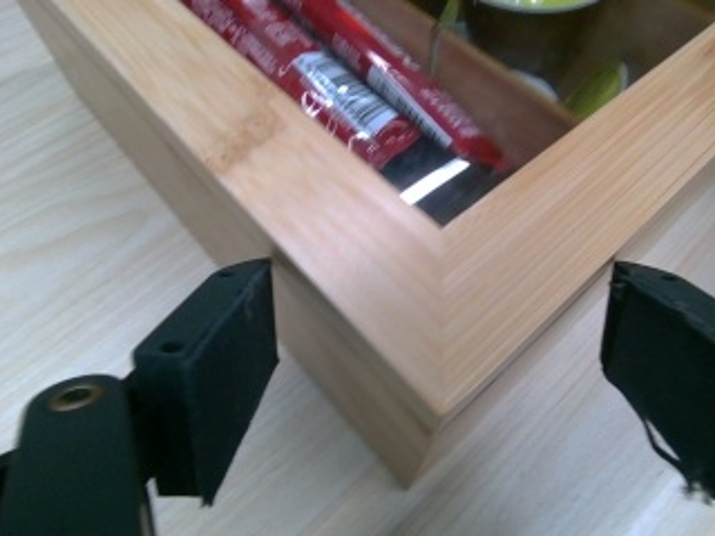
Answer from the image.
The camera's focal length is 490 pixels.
What distance separates pixel (186, 257) from the camera? (in millimetres)
189 millimeters
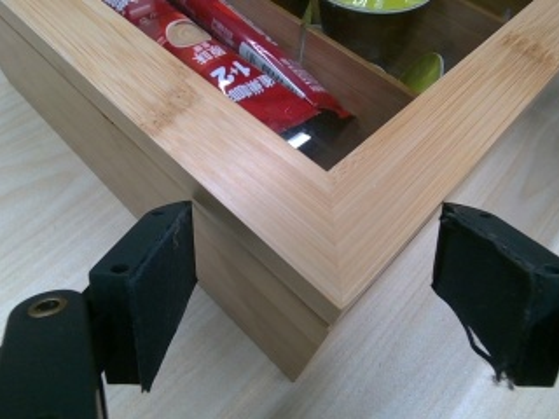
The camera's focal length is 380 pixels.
What distance separates pixel (343, 350) from the camera? (in millimetres)
153 millimeters
